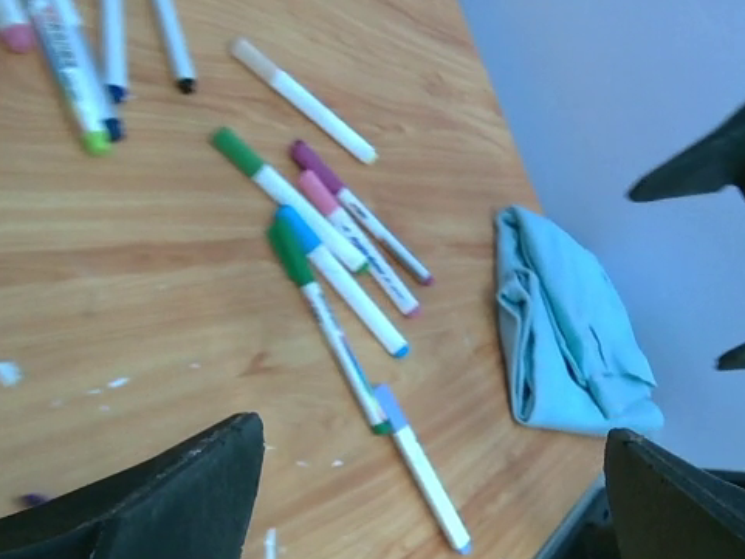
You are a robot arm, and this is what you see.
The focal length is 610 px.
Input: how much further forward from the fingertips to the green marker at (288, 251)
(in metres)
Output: 0.190
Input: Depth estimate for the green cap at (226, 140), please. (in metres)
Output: 0.338
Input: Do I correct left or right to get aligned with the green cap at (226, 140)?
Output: left
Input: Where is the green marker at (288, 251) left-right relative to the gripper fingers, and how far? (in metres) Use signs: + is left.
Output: 0.088
